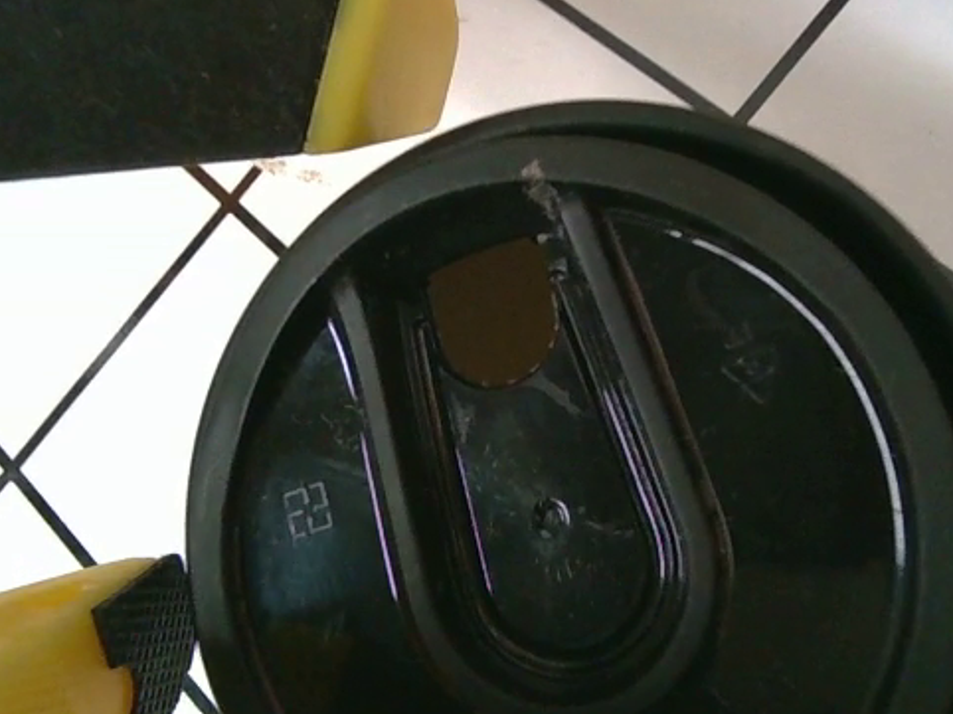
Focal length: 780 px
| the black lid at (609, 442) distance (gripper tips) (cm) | 2.5 |
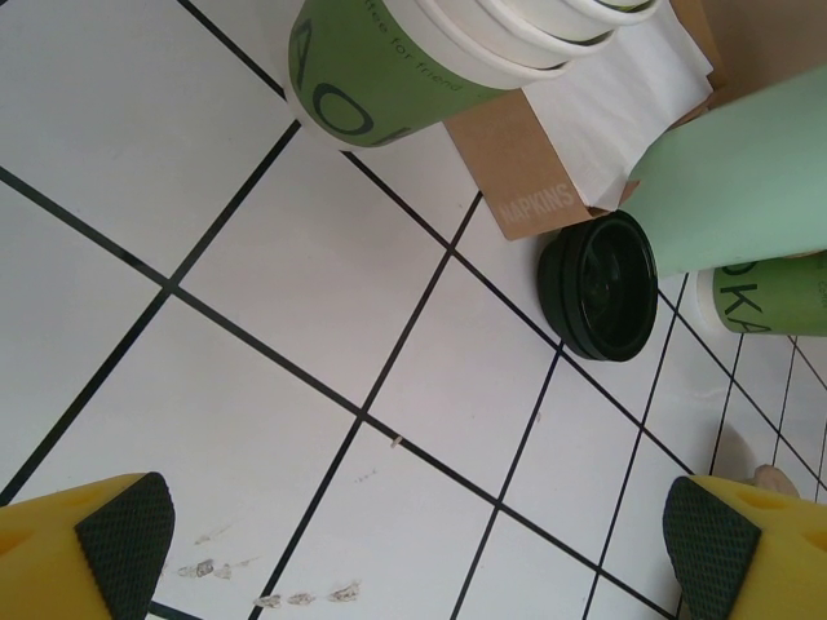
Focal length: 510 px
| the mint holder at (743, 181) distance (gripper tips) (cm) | 29.2 |
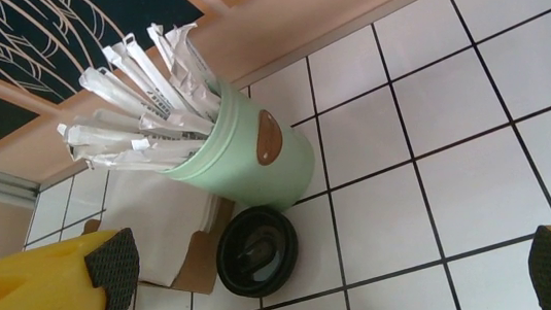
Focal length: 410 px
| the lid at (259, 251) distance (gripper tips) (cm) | 37.3 |
